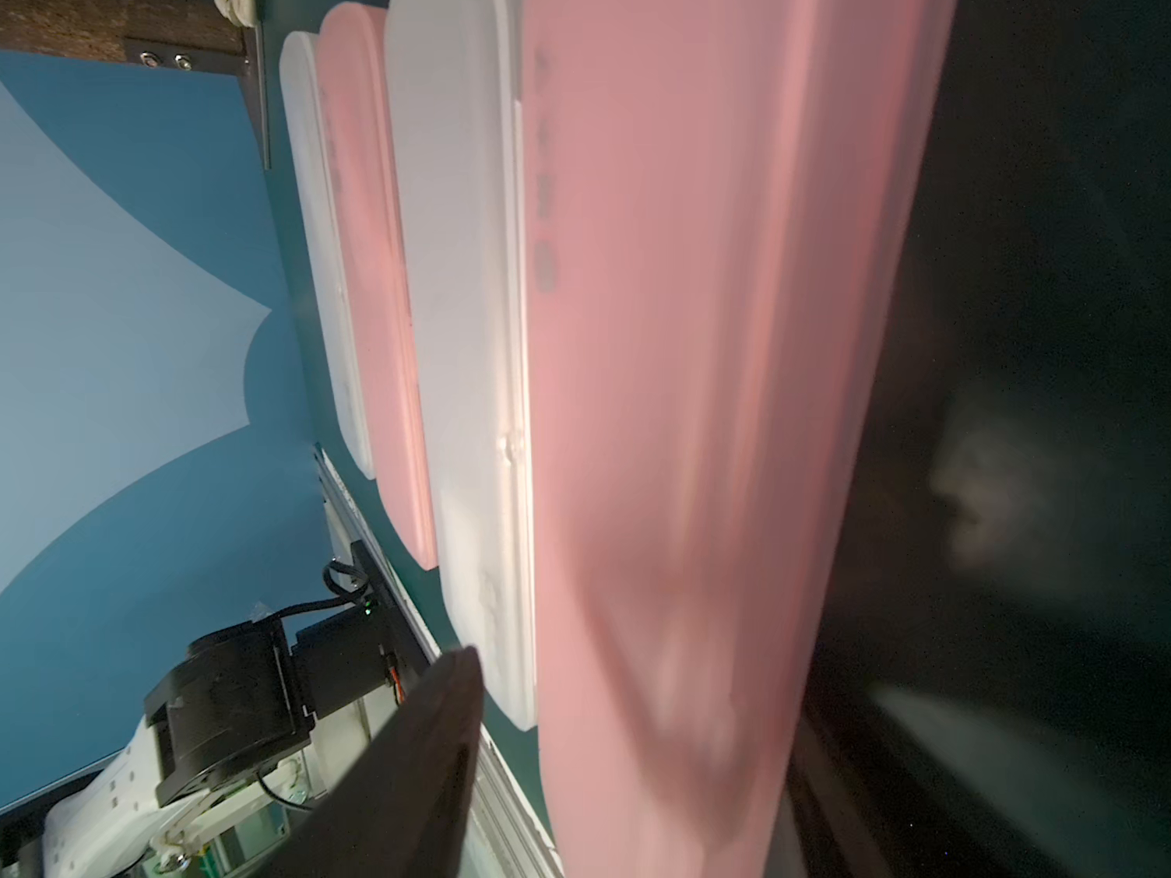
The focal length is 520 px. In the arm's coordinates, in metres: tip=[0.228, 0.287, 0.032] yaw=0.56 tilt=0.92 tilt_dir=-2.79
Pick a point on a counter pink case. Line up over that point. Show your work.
Counter pink case: at (351, 40)
Spot straight below the gripper: (717, 630)
Gap right in the picture ~ -0.151 m
Gap up in the picture ~ 0.124 m
Picture right, in the arm's axes = (cos(yaw), sin(yaw)) = (cos(0.56), sin(0.56)) = (0.847, 0.531)
Picture up, in the arm's axes = (-sin(yaw), cos(yaw)) = (-0.531, 0.847)
Move = gap right * picture right + gap up * picture up = -0.151 * (0.847, 0.531) + 0.124 * (-0.531, 0.847) = (-0.194, 0.025) m
Target = tip + move = (0.228, 0.287) + (-0.194, 0.025) = (0.034, 0.312) m
Distance to move = sqrt((-0.194)**2 + 0.025**2) = 0.196 m
Already lined up (within 0.02 m)? 0.196 >= 0.02, so no
